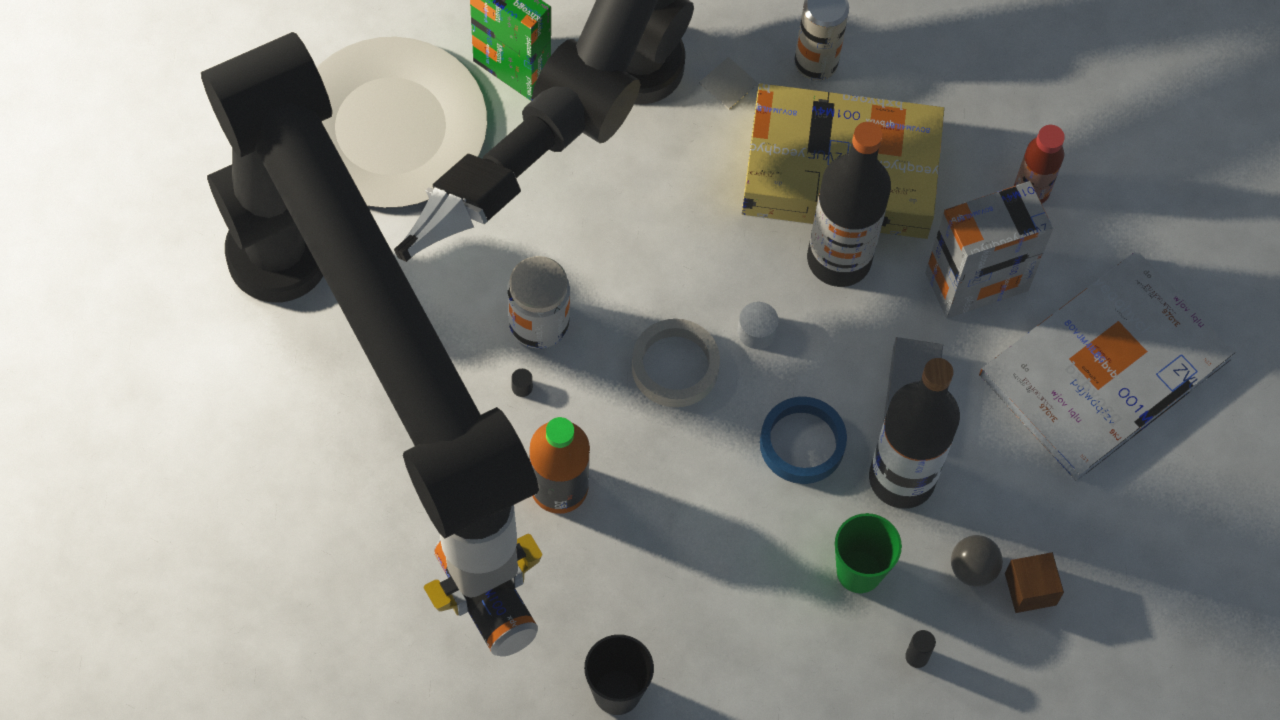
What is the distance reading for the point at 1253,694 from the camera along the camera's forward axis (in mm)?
2882

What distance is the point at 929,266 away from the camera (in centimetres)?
304.7

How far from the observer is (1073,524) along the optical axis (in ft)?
9.691

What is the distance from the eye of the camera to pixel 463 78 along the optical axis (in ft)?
10.295

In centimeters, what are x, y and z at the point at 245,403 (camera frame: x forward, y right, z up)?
(298.0, -44.4, -4.9)

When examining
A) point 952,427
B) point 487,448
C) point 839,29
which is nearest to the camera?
point 487,448

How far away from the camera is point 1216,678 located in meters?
2.888

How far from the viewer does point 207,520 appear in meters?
2.923

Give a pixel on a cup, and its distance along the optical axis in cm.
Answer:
(618, 672), 286.5 cm

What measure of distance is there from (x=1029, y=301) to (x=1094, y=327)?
0.083 m

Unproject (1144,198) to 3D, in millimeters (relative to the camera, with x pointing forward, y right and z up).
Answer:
(3119, 594, 190)

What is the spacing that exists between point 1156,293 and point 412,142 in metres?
0.883

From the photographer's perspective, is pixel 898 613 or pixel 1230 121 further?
pixel 1230 121

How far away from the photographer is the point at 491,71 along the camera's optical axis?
3.152 m

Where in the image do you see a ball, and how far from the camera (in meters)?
(976, 560), 2.875 meters

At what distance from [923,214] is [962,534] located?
1.226ft

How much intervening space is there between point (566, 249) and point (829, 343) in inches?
12.73

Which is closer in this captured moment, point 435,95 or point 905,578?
point 905,578

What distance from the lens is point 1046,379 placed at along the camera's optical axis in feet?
9.842
